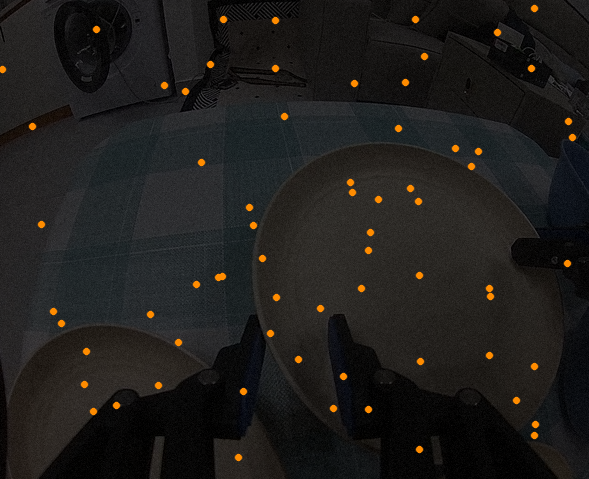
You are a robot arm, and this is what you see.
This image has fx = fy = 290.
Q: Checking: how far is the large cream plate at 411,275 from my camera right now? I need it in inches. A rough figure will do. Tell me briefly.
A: Around 6 inches.
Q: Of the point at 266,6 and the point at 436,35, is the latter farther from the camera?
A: nope
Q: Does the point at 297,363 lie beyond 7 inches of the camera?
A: nope
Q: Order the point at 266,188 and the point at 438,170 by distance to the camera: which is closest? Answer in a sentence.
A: It's the point at 438,170.
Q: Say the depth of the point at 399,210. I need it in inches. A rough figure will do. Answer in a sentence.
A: I'd estimate 7 inches.
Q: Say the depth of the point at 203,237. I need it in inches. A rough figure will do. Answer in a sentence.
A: Its depth is about 8 inches.
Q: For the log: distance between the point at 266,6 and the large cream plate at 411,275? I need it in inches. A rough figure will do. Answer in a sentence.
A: The distance is about 70 inches.
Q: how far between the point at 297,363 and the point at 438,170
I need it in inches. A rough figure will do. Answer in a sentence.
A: I get 6 inches.
